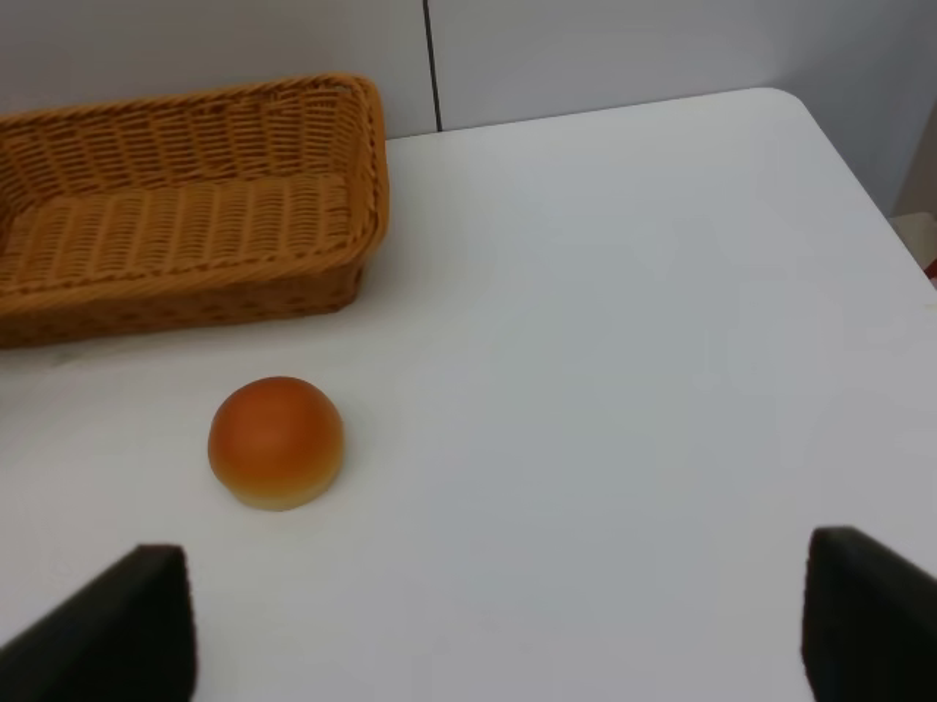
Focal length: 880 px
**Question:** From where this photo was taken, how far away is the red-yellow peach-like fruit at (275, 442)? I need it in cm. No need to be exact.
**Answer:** approx. 42 cm

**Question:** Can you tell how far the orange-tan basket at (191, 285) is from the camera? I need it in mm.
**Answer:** approx. 477 mm

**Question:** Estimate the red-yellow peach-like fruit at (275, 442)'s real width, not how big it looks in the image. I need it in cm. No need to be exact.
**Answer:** approx. 7 cm

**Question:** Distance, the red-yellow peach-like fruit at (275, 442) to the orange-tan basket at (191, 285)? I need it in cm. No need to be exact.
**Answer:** approx. 11 cm

